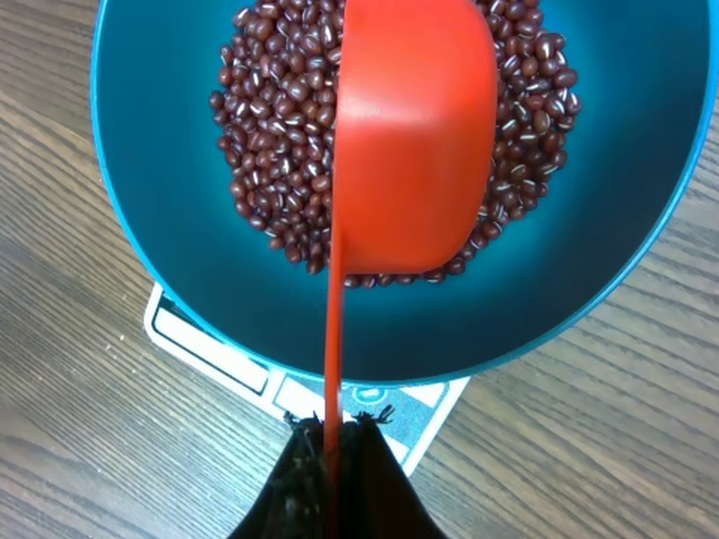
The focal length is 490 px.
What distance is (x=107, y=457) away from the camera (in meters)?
0.273

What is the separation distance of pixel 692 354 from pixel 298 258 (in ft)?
0.569

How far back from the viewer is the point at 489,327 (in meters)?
0.144

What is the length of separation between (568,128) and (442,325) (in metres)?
0.081

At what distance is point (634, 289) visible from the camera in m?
0.213

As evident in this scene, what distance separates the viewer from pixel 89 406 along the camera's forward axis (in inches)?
10.74

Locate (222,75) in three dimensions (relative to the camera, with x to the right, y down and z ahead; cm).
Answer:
(-5.2, -7.3, 18.1)

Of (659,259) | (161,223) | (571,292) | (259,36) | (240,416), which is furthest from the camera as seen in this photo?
(240,416)

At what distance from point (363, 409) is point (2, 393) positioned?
22.4 cm

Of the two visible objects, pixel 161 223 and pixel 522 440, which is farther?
pixel 522 440

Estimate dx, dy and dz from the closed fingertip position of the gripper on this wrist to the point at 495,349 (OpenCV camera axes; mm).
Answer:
(38, -13, 36)

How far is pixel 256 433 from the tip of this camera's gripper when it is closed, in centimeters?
17.4

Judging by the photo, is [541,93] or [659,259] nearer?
[541,93]

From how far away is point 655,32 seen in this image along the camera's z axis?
5.01 inches

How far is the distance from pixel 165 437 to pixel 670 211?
257 mm

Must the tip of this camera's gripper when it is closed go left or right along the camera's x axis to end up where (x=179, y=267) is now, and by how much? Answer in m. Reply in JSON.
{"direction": "left", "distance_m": 0.054}

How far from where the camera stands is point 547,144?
16.8 cm

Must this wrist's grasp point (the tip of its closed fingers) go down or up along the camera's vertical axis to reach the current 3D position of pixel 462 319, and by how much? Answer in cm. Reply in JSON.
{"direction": "up", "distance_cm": 1.8}

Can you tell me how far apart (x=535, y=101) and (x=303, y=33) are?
0.280 ft

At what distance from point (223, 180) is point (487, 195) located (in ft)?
0.321

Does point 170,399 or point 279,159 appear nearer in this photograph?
point 279,159

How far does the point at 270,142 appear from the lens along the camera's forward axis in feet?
0.583

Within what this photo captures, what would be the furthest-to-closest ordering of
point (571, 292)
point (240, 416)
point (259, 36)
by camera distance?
point (240, 416), point (259, 36), point (571, 292)

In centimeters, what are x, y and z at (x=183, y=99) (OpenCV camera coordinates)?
(-6.3, -6.1, 17.2)

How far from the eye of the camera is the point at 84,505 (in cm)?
27.8

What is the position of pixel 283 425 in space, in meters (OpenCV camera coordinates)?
(-0.039, 0.081, 0.250)

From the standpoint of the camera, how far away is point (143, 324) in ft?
0.859
